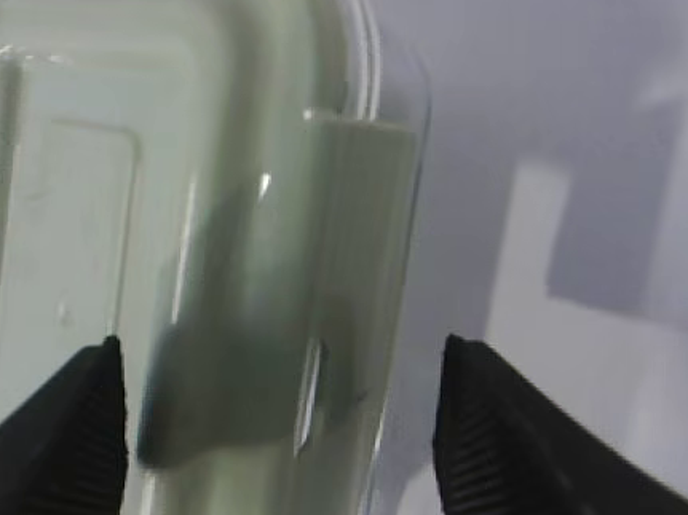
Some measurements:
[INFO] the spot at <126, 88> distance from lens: 5.2 inches
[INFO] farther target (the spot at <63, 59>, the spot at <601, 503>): the spot at <63, 59>
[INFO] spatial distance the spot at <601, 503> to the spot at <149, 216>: 3.2 inches
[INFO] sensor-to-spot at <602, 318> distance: 5.9 inches
